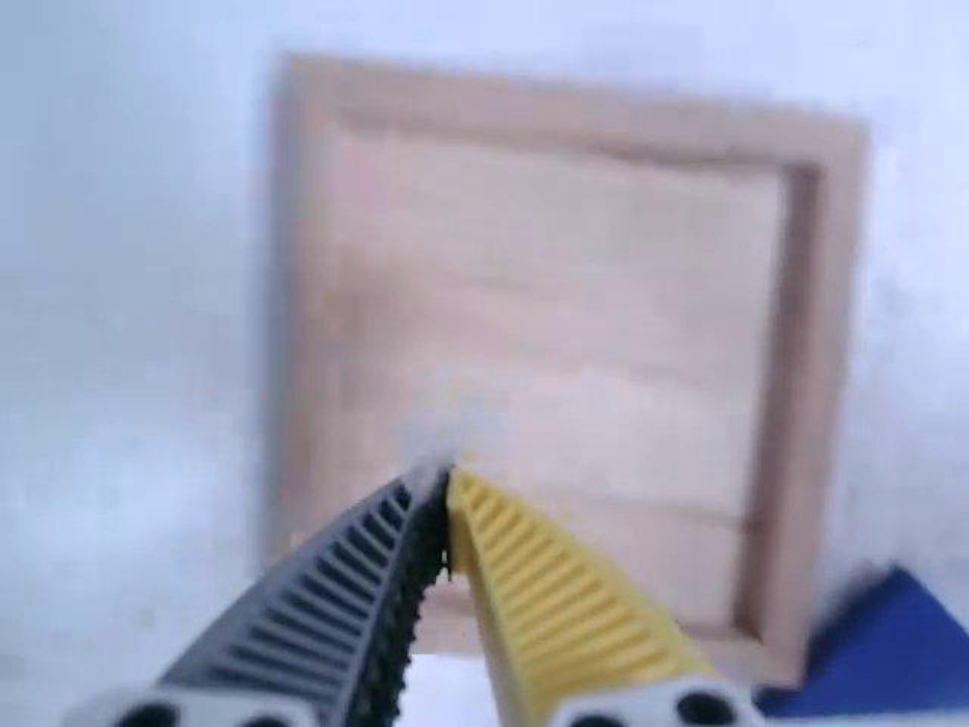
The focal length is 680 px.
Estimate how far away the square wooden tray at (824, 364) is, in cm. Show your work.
Physical span ~ 12.8 cm
Opposite edges: (275, 339), (839, 401)
Span in pixels = sqrt((839 - 275)**2 + (401 - 339)**2) = 567 px
Depth = focal length * physical span / span in pixels = 680 * 12.8 / 567 = 15.4 cm
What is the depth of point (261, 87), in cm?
14.5
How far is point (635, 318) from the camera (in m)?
0.155
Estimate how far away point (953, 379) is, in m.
0.160
